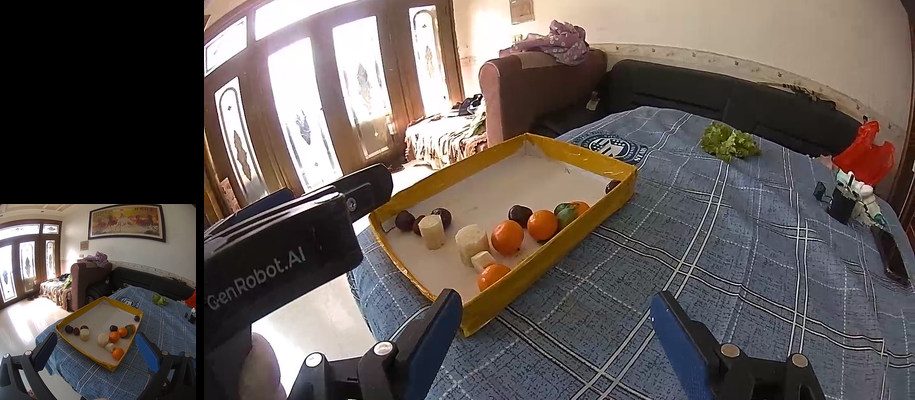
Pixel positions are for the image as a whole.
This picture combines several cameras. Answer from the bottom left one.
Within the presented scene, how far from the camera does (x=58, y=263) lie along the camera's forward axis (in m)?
2.98

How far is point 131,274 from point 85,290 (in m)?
0.92

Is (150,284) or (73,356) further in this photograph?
(150,284)

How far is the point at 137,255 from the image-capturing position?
161.1 cm

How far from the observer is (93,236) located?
1.97 metres

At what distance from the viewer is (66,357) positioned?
0.21 meters

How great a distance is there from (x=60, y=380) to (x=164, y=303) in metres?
1.18

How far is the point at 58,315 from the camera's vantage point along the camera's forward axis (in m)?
1.64

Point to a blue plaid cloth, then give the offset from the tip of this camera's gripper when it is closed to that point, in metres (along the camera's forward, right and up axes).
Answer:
(172, 329), offset (0.198, 0.367, -0.089)

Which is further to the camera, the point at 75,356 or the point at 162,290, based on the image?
the point at 162,290

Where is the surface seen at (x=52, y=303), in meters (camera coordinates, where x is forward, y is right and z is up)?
(2.037, -1.092, -0.028)

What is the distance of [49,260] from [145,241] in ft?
9.52

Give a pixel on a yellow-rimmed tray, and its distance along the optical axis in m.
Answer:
(91, 304), 0.430 m

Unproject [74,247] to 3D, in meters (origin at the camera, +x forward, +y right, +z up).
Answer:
(2.463, -0.711, 1.720)

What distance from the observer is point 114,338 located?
271mm

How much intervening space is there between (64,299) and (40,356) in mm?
1755

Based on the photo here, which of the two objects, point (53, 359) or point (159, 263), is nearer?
point (53, 359)

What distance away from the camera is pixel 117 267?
1.81 metres

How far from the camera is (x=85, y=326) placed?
31.4cm
